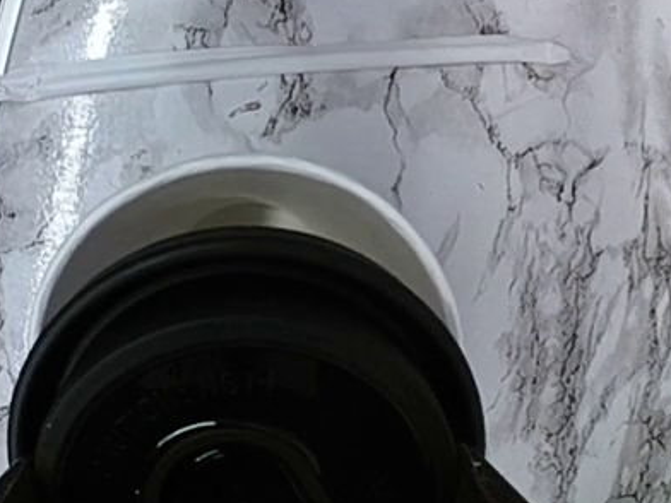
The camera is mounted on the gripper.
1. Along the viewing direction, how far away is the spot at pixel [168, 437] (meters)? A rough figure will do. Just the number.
0.08
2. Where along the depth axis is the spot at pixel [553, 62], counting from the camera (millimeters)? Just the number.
225
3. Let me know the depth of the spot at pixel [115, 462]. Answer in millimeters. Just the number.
82
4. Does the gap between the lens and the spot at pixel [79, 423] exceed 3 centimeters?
Yes.
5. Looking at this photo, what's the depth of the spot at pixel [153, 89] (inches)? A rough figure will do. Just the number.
8
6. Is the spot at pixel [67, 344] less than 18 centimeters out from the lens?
Yes.
